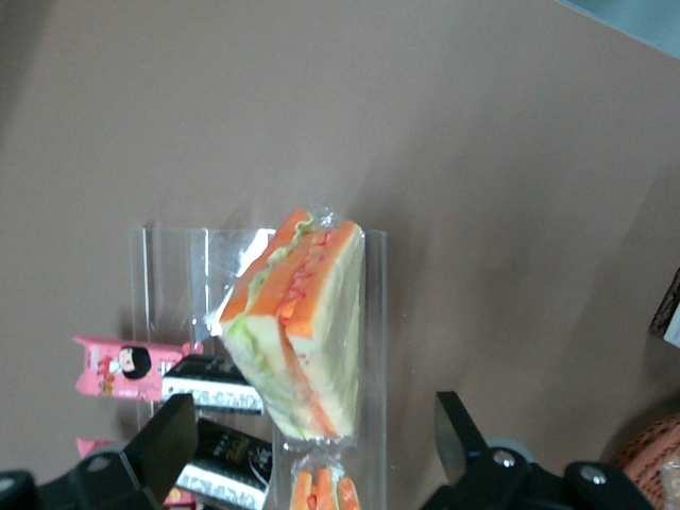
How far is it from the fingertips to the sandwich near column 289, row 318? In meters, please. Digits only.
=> 0.034
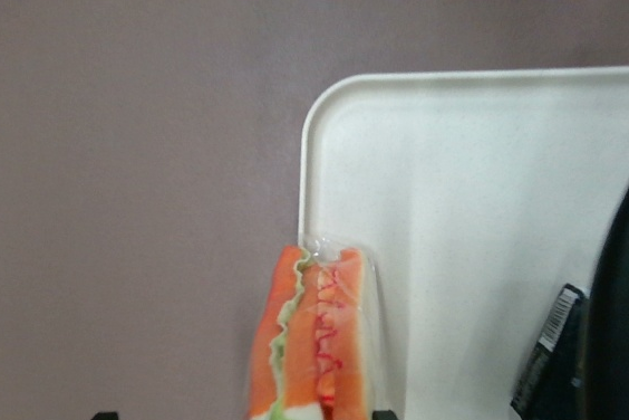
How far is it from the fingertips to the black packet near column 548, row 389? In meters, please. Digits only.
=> 0.155
